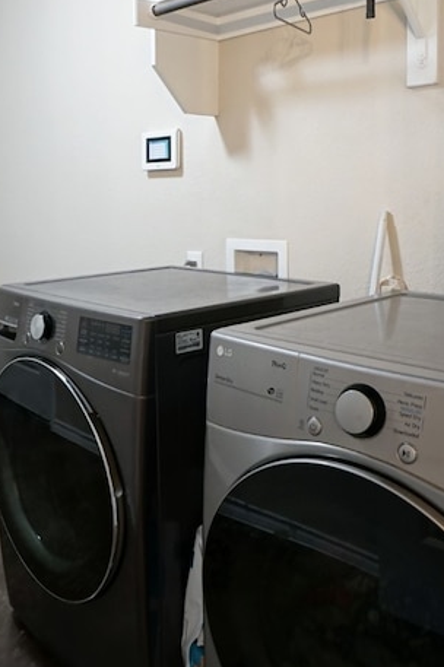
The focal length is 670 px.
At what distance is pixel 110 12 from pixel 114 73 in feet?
0.79

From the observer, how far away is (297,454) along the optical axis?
41.8 inches

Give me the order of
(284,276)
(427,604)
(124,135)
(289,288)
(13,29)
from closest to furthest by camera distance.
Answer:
(427,604) → (289,288) → (284,276) → (124,135) → (13,29)

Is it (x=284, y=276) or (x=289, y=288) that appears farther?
(x=284, y=276)

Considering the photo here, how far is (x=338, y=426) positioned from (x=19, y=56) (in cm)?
267

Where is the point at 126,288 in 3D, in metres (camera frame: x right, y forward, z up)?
(-0.26, 1.73, 0.12)

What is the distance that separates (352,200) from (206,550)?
1073 mm

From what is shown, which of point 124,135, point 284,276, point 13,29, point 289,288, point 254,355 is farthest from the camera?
point 13,29

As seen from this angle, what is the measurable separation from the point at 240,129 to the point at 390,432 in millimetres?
1429

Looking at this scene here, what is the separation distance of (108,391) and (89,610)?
0.56 meters

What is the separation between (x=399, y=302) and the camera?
5.20ft

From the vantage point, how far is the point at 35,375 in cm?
156

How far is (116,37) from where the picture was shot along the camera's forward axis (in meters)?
2.47

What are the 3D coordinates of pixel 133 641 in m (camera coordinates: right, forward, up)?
(-0.20, 1.50, -0.65)

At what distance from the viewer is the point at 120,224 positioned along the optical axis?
8.53ft

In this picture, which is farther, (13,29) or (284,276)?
(13,29)

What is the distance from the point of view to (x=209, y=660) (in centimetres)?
132

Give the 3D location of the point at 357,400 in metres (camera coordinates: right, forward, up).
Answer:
(0.18, 0.98, -0.09)

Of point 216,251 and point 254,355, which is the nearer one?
point 254,355

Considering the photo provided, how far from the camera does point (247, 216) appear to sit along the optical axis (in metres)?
2.16

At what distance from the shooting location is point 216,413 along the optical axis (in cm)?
119

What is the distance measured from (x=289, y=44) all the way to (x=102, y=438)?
51.0 inches

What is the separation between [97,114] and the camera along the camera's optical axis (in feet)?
8.56
